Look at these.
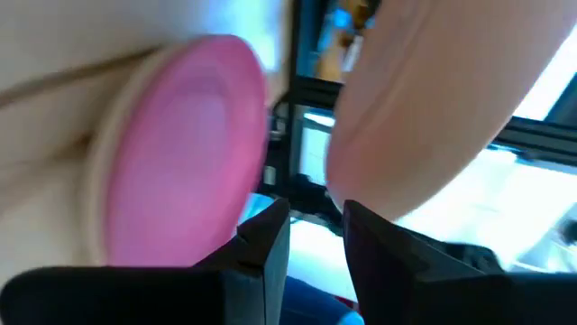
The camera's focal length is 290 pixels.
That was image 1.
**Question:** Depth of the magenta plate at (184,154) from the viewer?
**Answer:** 8.1 inches.

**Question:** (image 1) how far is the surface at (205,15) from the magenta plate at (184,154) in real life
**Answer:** 3.9 inches.

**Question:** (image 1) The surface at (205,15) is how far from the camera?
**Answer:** 8.2 inches.

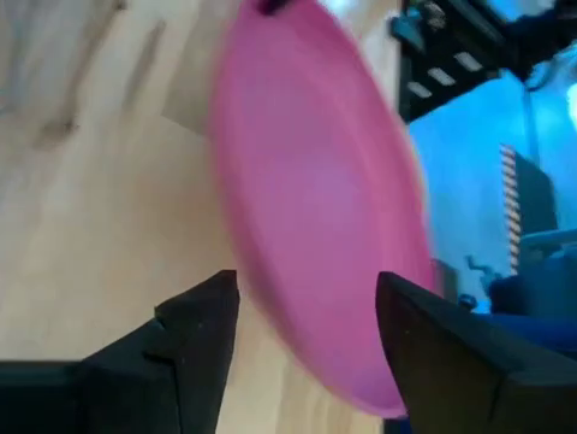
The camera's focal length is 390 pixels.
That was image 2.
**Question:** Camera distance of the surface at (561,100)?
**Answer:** 104.3 inches.

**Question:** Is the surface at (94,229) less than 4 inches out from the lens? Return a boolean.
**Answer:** False

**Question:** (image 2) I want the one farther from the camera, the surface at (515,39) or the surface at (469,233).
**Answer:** The surface at (469,233).

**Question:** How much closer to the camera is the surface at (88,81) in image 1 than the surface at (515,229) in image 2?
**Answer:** 64.6 inches.

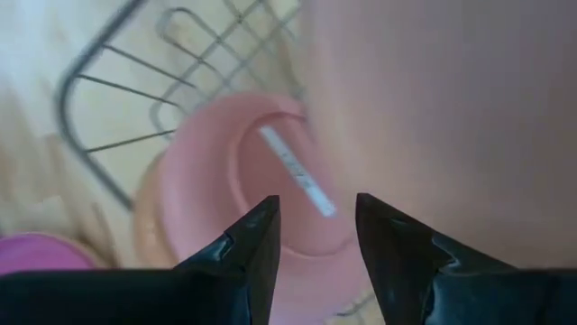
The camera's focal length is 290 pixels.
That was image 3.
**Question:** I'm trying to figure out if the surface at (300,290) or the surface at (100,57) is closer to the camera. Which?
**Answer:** The surface at (300,290).

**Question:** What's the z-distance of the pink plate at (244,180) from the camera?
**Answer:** 8.1 inches.

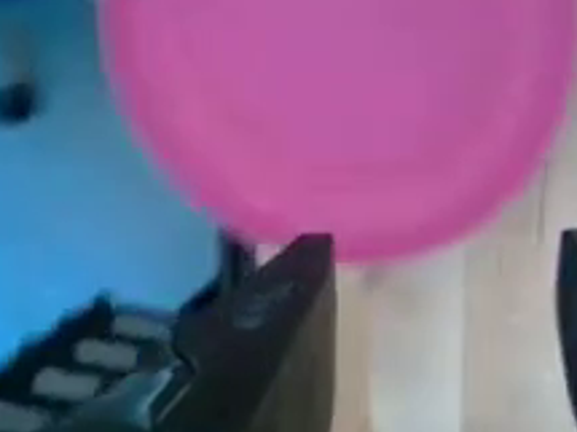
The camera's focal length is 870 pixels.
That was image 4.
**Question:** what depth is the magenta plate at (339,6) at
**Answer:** 13.7 inches.

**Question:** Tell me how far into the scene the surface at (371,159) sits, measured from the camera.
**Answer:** 14.3 inches.

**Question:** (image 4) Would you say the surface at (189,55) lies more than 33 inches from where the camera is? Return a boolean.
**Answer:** False

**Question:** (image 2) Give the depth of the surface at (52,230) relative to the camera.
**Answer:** 8.0 inches.

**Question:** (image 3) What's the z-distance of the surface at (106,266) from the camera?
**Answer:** 14.0 inches.

